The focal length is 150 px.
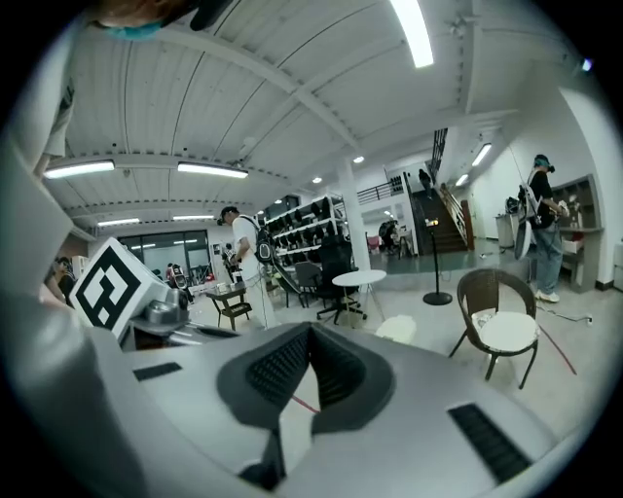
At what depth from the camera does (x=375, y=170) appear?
7486 millimetres

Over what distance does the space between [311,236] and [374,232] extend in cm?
613.3

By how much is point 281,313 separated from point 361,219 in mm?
2200

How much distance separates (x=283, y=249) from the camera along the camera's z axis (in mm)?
3239

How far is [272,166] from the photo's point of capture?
9.363 feet

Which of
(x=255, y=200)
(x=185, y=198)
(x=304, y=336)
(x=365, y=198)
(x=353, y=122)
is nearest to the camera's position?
(x=304, y=336)

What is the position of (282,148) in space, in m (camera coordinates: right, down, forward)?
(-0.554, -1.809, 2.333)

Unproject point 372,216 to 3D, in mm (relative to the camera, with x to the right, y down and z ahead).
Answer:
(3277, -1757, 7741)

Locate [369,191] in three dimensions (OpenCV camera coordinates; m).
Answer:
(3.179, -3.232, 7.728)

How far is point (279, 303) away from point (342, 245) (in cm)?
169.0

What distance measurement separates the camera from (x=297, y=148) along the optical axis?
95.43 inches

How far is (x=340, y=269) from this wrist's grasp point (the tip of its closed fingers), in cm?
199.2

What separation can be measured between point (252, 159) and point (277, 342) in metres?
3.127

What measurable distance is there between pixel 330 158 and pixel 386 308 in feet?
9.729

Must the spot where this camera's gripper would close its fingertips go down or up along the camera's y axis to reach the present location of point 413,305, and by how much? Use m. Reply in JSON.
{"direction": "down", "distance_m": 0.729}

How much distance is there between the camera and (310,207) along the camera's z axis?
8.910 ft

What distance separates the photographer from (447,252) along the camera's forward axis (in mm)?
3153

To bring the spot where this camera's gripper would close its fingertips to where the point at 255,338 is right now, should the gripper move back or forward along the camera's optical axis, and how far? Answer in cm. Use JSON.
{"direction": "back", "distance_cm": 3.0}

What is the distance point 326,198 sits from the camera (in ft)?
7.755

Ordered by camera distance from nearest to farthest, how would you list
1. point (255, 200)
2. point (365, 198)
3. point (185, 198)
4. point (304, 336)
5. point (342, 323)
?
point (304, 336)
point (342, 323)
point (185, 198)
point (255, 200)
point (365, 198)

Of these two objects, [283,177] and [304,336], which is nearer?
[304,336]

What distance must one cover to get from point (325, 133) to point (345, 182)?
0.954 meters

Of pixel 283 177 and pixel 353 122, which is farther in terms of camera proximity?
pixel 283 177

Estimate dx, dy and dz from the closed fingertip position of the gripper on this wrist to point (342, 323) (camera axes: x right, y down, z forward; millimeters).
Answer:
(365, 888, 1585)

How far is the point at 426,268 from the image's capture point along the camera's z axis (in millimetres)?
2253

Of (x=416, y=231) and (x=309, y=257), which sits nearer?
(x=309, y=257)

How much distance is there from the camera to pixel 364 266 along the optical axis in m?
2.559
